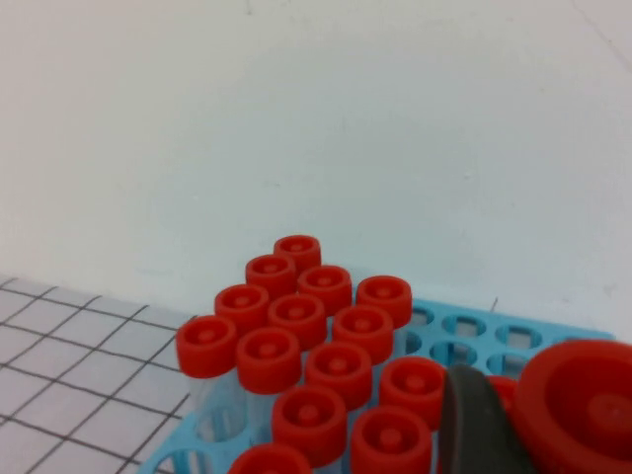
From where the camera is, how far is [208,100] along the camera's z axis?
391 millimetres

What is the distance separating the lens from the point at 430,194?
1.179 feet

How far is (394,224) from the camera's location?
377 mm

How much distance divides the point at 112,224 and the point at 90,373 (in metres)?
0.12

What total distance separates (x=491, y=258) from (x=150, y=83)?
0.25 metres

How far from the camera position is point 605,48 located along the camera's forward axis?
296mm

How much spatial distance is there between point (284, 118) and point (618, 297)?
0.22m

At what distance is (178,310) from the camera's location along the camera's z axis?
47.5 cm

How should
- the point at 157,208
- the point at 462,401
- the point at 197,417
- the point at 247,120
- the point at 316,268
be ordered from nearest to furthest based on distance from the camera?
the point at 462,401
the point at 197,417
the point at 316,268
the point at 247,120
the point at 157,208

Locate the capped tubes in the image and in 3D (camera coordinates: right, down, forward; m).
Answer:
(326,365), at (0.008, 0.052, 0.252)

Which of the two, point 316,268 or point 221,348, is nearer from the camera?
point 221,348

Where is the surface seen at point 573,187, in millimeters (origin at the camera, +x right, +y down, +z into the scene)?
(144, -31, 327)

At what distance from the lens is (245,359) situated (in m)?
0.25

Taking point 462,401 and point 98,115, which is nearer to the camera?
point 462,401

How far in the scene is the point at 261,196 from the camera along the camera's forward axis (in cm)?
40.6

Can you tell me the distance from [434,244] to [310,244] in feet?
0.26

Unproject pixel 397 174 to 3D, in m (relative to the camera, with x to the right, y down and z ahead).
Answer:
(0.054, -0.042, 0.362)

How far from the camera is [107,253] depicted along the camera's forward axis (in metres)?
0.48

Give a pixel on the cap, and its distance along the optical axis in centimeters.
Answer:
(583, 405), 11.3 centimeters
